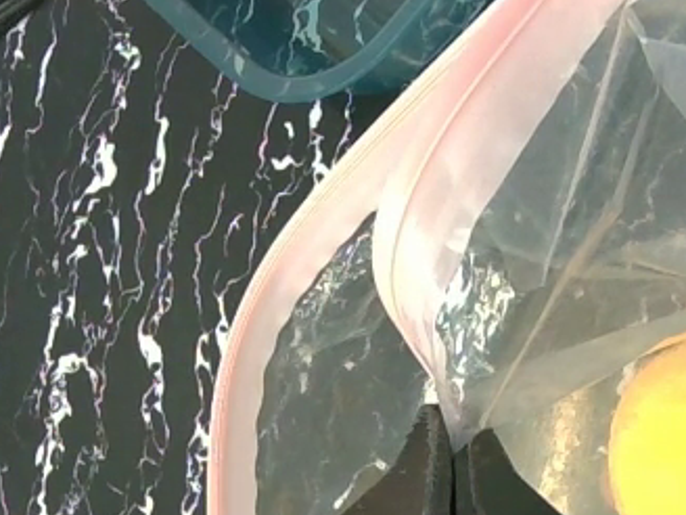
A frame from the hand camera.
Input: Roughly how far is pixel (446,30) from pixel (124,139) in the actual scene?
Output: Just about 0.262 m.
Input: Please estimate how far pixel (130,384) lies from pixel (151,266).
Output: It's about 0.078 m.
Input: Find the real distance, not the image one, between pixel (5,463) and pixel (191,72).
Output: approx 0.311 m
Input: Is the distance from the camera to pixel (446,30) greater than the distance to pixel (124,139)?
Output: no
Input: Check: pixel (5,463) nearer than 1 m to camera?
Output: yes
Input: What depth does the camera see pixel (139,469) at?
Output: 0.539 m or so.
Input: Does pixel (191,72) fall at a range of less than 0.4 m from the camera?
Output: no
